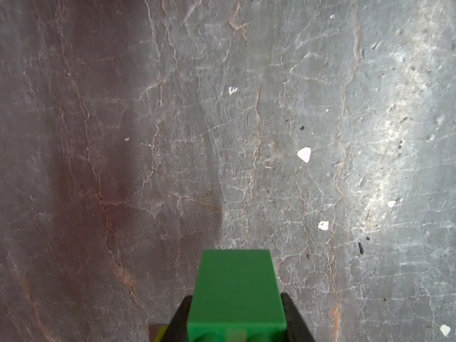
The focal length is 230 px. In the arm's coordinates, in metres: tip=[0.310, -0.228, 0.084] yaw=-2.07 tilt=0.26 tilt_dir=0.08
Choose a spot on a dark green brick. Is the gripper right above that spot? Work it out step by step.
Dark green brick: at (235, 284)
Going straight down, the gripper lands at: (236, 306)
Gap right in the picture ≈ 0.000 m
Gap up in the picture ≈ 0.014 m
Picture right, in the arm's axes = (cos(yaw), sin(yaw)) = (cos(-2.07), sin(-2.07)) = (-0.479, -0.878)
Picture up, in the arm's axes = (-sin(yaw), cos(yaw)) = (0.878, -0.479)
Move = gap right × picture right + gap up × picture up = 0.000 × (-0.479, -0.878) + 0.014 × (0.878, -0.479) = (0.012, -0.007) m
New position = tip + move = (0.310, -0.228) + (0.012, -0.007) = (0.322, -0.235) m
Distance to move = √(0.012² + (-0.007)²) = 0.014 m
Lined up (within 0.02 m)? 0.014 < 0.02, so yes
